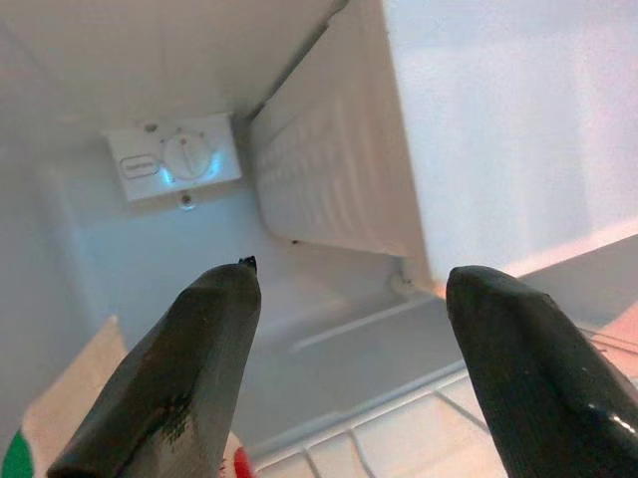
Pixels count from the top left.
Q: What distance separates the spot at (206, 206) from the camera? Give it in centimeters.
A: 34.4
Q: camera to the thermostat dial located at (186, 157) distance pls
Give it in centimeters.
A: 29.2
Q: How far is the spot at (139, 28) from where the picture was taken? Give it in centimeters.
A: 15.6
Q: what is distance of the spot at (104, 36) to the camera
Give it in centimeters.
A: 15.5
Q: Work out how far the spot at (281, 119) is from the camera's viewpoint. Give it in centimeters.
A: 25.2
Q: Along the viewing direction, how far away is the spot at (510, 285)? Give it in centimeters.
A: 7.9
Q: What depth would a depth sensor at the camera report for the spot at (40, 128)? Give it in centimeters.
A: 23.2
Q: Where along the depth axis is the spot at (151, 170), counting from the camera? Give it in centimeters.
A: 28.5
